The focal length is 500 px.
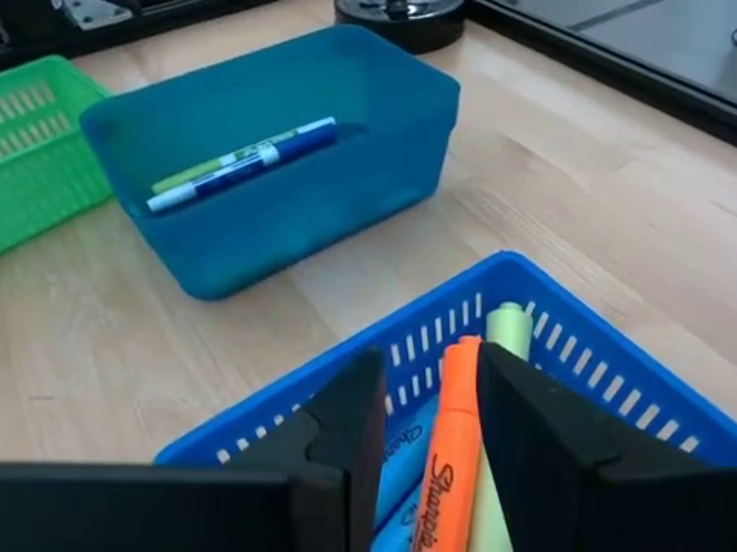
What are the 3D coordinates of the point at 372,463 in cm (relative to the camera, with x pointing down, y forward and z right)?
(2.9, 7.8, 0.1)

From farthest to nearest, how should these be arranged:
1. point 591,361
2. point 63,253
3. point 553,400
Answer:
point 63,253 → point 591,361 → point 553,400

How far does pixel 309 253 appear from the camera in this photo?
277mm

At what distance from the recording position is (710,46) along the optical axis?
210.1 centimetres

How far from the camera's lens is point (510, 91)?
15.47 inches

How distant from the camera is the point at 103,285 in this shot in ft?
0.914

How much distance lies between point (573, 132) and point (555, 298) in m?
0.212

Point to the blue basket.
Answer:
(584, 382)

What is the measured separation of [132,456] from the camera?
213mm

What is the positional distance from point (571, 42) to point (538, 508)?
0.428 m

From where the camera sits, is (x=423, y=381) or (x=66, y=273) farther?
(x=66, y=273)

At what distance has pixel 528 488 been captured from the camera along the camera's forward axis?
77 millimetres

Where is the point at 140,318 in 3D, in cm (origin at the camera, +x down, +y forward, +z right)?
(2.2, 26.2, -11.9)

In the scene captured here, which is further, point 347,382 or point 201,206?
point 201,206

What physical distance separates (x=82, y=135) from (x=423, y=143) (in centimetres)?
19.3

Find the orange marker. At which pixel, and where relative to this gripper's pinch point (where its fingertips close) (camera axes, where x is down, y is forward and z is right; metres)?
(456, 445), offset (0.039, 0.059, 0.017)

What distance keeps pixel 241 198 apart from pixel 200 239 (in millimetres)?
28

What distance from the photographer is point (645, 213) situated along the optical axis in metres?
0.292

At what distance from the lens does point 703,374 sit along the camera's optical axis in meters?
0.221
